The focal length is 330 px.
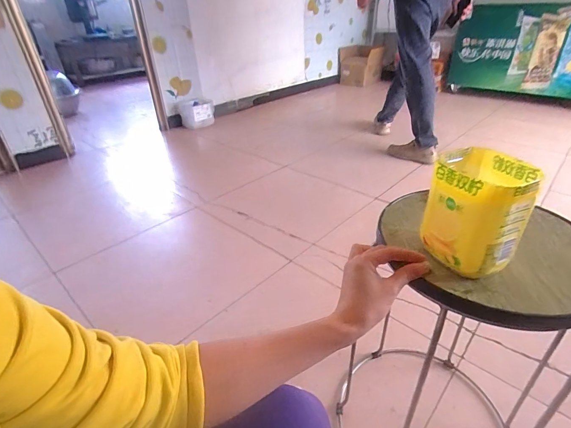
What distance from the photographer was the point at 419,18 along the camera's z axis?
1.933 meters

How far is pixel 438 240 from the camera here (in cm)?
40.1

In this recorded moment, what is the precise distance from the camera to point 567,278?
0.392 meters

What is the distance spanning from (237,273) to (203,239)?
1.072ft

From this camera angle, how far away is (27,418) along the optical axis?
218 mm

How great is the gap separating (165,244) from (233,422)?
121.5 centimetres

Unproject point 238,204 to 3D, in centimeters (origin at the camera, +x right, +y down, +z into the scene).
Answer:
(-26.5, -5.1, 189.0)

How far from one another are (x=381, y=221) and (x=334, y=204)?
3.999 feet

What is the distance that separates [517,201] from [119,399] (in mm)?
403

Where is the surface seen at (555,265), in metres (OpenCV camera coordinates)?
(0.343, 0.066, 0.410)

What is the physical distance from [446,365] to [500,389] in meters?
0.132

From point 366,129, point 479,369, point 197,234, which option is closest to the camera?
point 479,369

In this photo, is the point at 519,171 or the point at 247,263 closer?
the point at 519,171

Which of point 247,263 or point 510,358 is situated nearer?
point 510,358

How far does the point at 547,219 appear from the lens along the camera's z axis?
1.602 ft

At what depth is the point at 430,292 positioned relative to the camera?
1.275 ft

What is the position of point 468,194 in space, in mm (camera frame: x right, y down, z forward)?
(196, -21, 348)

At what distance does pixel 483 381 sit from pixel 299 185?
1.310m

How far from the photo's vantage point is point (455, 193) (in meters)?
0.363

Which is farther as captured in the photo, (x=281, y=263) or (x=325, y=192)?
(x=325, y=192)

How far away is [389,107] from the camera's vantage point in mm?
2514

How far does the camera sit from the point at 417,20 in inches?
76.34

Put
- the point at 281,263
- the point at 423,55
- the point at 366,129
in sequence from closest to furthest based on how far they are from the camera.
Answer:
the point at 281,263 → the point at 423,55 → the point at 366,129
